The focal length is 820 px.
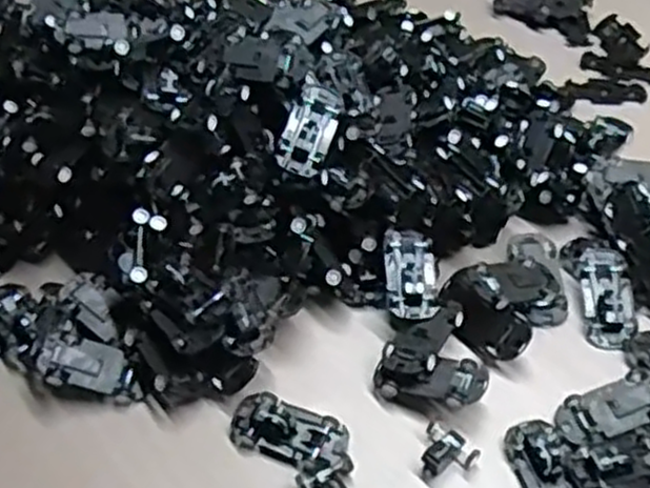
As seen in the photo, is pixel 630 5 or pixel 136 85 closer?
pixel 136 85

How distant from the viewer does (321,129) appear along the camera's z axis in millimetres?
531

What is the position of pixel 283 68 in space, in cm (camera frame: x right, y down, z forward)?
(-2.7, -11.3, 53.1)

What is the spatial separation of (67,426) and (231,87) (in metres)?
0.229

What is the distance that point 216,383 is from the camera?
48.2cm

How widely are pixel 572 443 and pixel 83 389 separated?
27.9 cm

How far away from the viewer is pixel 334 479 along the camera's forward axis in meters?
0.435

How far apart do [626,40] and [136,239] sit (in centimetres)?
46.5

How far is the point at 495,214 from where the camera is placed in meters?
0.547

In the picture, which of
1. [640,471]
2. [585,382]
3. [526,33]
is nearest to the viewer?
[640,471]

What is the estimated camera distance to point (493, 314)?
49.0 centimetres

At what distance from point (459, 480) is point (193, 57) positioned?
313mm

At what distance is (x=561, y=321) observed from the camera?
513 mm

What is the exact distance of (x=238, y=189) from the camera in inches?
20.04

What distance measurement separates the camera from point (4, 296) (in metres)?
0.536

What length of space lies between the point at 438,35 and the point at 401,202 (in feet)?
0.759

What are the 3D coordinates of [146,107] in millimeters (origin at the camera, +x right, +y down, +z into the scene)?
(-113, -87, 524)

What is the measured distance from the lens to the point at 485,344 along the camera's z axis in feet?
1.609

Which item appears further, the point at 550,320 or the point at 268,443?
the point at 550,320

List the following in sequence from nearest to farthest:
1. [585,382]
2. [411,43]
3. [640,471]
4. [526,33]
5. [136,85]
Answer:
[640,471]
[585,382]
[136,85]
[411,43]
[526,33]

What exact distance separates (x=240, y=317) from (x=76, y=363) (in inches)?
3.94

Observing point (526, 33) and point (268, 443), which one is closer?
point (268, 443)

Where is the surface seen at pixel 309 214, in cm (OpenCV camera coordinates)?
(-1.0, -1.9, 53.4)
